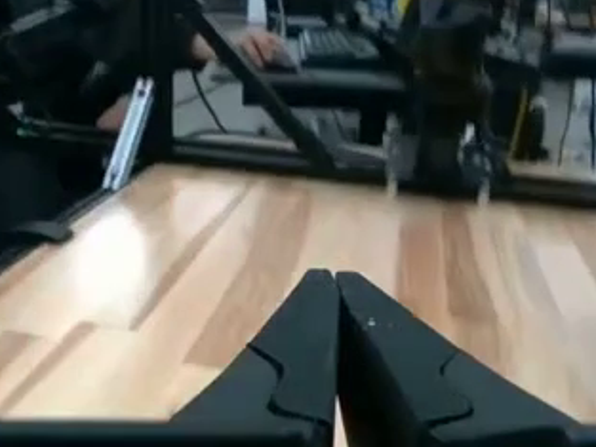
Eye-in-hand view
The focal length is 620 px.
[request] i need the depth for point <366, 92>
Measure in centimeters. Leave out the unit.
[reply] 112.8
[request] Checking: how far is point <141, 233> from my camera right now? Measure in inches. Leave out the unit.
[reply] 22.7
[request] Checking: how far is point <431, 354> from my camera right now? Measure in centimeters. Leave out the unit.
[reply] 7.4
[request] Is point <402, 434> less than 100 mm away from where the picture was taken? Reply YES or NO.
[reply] YES.
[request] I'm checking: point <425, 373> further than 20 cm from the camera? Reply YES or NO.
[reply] NO.
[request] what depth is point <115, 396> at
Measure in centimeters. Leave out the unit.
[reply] 36.8
